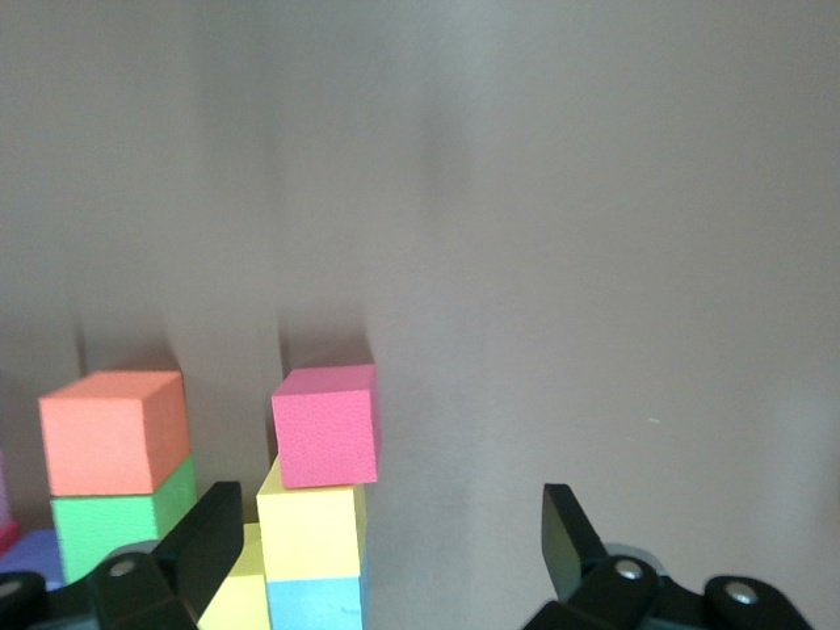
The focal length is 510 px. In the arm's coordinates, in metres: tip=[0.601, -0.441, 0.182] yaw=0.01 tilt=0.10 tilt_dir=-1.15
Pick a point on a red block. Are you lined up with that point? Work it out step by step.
Red block: at (327, 425)
Going straight down, the gripper lands at: (398, 361)
Gap right in the image ≈ -0.041 m
Gap up in the image ≈ -0.021 m
Image right, in the arm's axes = (cos(yaw), sin(yaw)) = (cos(0.01), sin(0.01)) = (1.000, 0.010)
Image up, in the arm's axes = (-sin(yaw), cos(yaw)) = (-0.010, 1.000)
Move = gap right * image right + gap up * image up = -0.041 * (1.000, 0.010) + (-0.021) * (-0.010, 1.000) = (-0.041, -0.021) m
Target = tip + move = (0.601, -0.441) + (-0.041, -0.021) = (0.560, -0.462) m
Length of the move = sqrt((-0.041)^2 + (-0.021)^2) = 0.046 m
Lined up (within 0.02 m)? 0.046 >= 0.02, so no
